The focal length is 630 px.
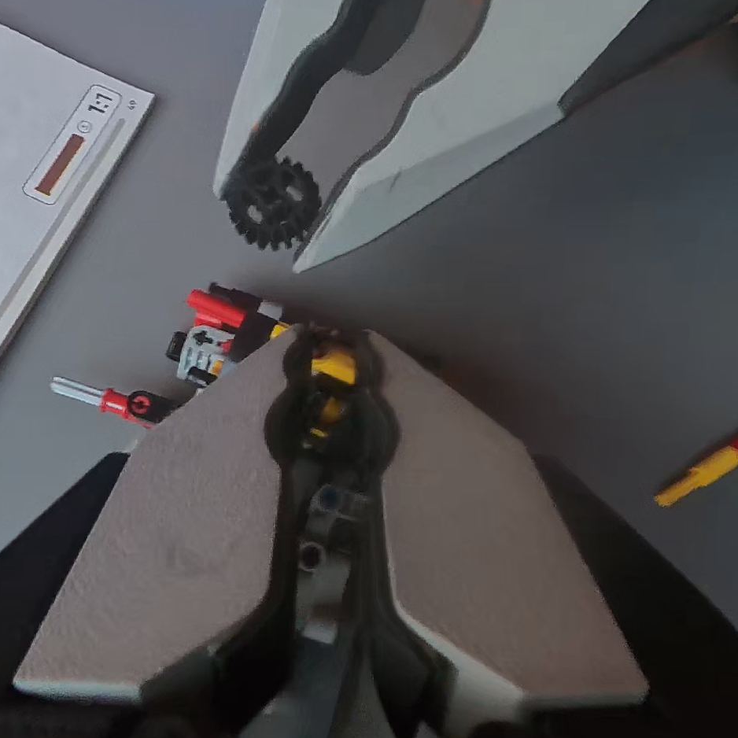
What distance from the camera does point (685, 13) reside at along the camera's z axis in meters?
0.12

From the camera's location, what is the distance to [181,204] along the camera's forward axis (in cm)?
21.2

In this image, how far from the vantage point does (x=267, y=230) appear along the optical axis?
0.14 meters

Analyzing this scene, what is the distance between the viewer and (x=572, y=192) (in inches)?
9.54

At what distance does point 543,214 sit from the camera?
0.24 m
